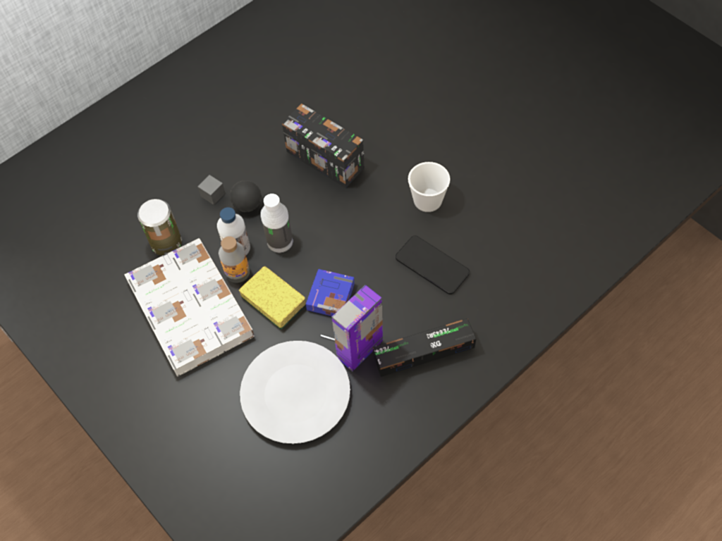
<question>More than 1.2 m between the camera and the bottle at (x=233, y=227)?</question>
<answer>Yes</answer>
<question>Quick one: point (x=408, y=2) or the box at (x=329, y=292), which is farther out from the camera?</question>
<answer>I'd go with point (x=408, y=2).</answer>
<question>Is it the case that point (x=591, y=389) lies farther from the camera than point (x=464, y=270)?</question>
<answer>Yes</answer>
<question>For the log: distance between the plate at (x=295, y=392) and the phone at (x=432, y=265)?</question>
<answer>Approximately 0.39 m.</answer>
<question>The phone at (x=432, y=265) is how far from the camera?</question>
<answer>1.86 m or so.</answer>
<question>Tell me the distance from the viewpoint to the plate at (x=295, y=392).</question>
<answer>The depth is 1.74 m.</answer>
<question>How far into the scene is point (x=96, y=226), counting from the camera?</question>
<answer>Looks like 1.95 m.</answer>
<question>distance camera point (x=530, y=36)</question>
<answer>About 2.18 m from the camera.</answer>
